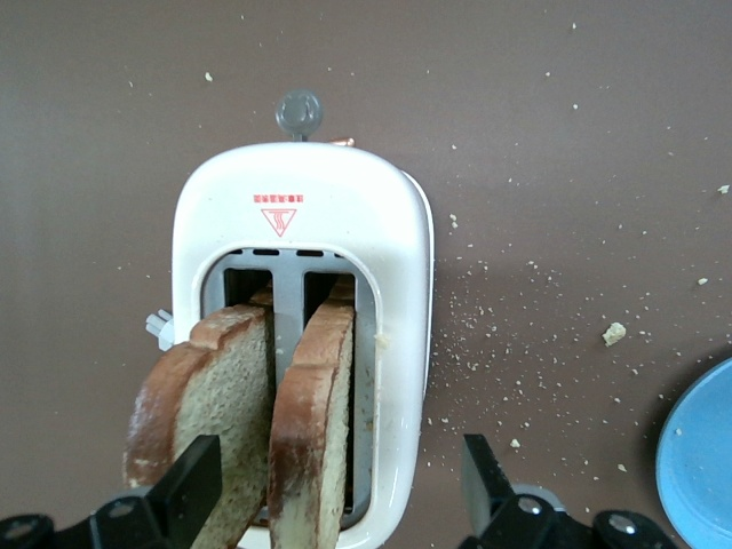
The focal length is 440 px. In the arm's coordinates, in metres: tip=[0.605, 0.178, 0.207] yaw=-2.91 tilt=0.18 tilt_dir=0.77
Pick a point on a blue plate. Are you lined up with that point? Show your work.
Blue plate: at (694, 445)
Going straight down, the gripper lands at: (343, 443)
Error right in the picture: about 0.236 m
Error up in the picture: about -0.106 m
Picture right, in the arm's axes = (cos(yaw), sin(yaw)) = (cos(-2.91), sin(-2.91)) = (-0.973, -0.230)
Picture up, in the arm's axes = (-sin(yaw), cos(yaw)) = (0.230, -0.973)
Move = error right * picture right + error up * picture up = 0.236 * (-0.973, -0.230) + (-0.106) * (0.230, -0.973) = (-0.254, 0.049) m
New position = tip + move = (0.605, 0.178) + (-0.254, 0.049) = (0.351, 0.227) m
Length of the move = sqrt((-0.254)^2 + 0.049^2) = 0.259 m
Lined up (within 0.02 m)? 0.259 >= 0.02, so no
